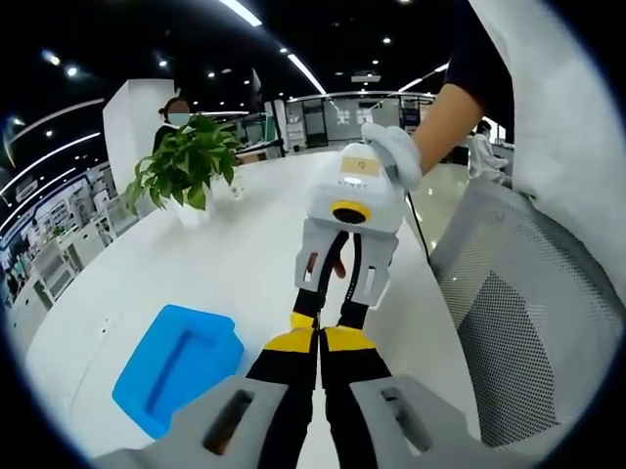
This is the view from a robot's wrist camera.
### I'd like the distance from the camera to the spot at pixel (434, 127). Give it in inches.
~7.8 inches

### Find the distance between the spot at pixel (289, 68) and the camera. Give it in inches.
~140.7 inches

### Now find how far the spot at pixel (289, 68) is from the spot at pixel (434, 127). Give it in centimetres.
~505.9 centimetres

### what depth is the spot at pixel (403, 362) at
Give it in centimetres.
~17.6 centimetres

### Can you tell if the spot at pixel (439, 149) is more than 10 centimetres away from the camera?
yep

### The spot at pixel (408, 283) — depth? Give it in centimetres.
~27.7 centimetres

